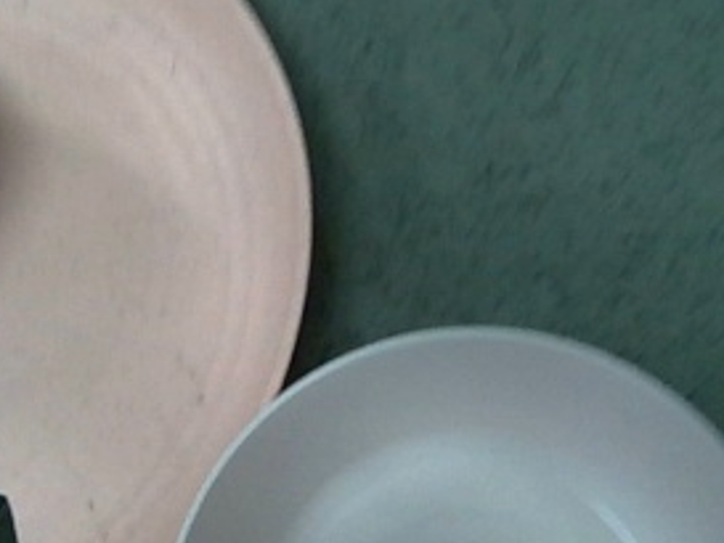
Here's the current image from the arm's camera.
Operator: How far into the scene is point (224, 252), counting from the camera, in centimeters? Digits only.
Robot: 26.5
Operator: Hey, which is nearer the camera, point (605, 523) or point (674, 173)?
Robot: point (605, 523)
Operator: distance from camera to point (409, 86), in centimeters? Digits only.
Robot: 28.8
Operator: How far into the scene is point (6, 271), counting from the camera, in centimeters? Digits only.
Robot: 26.9
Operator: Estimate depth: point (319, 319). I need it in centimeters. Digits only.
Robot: 26.7
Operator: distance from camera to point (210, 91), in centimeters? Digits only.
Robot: 27.3
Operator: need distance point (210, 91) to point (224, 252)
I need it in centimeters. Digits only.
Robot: 4.3
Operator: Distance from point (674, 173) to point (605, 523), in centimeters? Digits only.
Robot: 9.4
